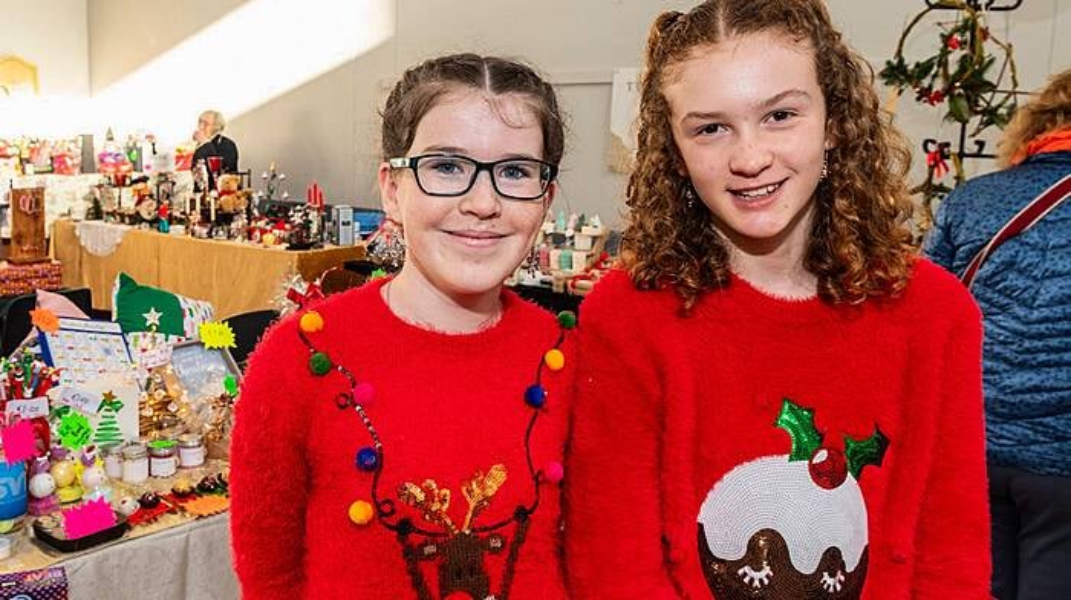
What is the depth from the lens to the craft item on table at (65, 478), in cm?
176.2
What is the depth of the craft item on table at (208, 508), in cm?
181.2
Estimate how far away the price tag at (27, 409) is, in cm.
184.5
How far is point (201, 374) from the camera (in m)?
2.19
